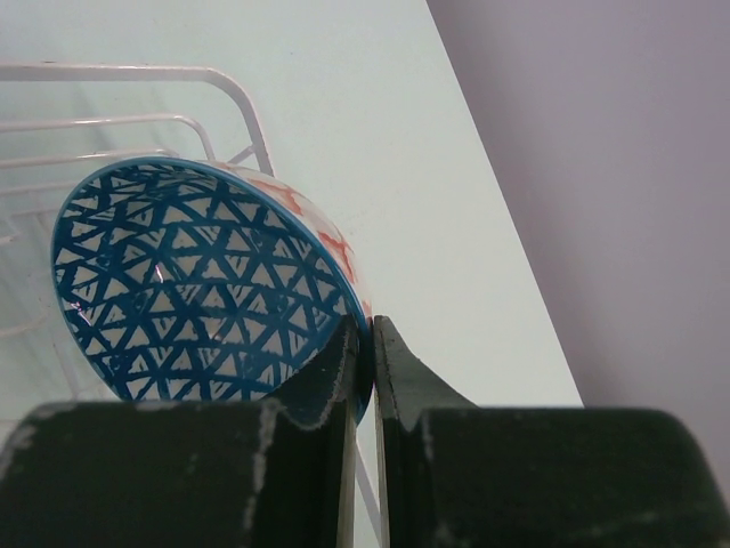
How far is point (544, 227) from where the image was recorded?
545 mm

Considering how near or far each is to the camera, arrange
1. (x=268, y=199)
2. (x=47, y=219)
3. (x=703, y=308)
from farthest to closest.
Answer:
(x=703, y=308)
(x=47, y=219)
(x=268, y=199)

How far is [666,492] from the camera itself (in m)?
0.031

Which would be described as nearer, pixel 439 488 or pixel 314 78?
pixel 439 488

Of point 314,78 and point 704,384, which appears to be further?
point 704,384

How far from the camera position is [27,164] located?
0.240m

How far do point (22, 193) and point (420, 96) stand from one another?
34.4 centimetres

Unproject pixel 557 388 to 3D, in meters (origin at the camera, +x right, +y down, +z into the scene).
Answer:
(0.224, 0.141, 0.521)

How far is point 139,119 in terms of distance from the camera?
0.276 m

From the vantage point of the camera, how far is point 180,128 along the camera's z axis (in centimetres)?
29.4

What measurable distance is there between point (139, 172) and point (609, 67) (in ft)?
1.464

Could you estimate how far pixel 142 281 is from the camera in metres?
0.187

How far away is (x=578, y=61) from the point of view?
0.445m

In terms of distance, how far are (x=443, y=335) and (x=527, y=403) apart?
0.150 m

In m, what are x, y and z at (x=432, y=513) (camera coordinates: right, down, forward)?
(0.005, 0.017, 0.031)

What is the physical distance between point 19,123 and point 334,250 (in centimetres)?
21.4

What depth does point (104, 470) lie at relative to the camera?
32mm

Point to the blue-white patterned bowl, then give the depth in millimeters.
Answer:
[195, 287], 191 millimeters
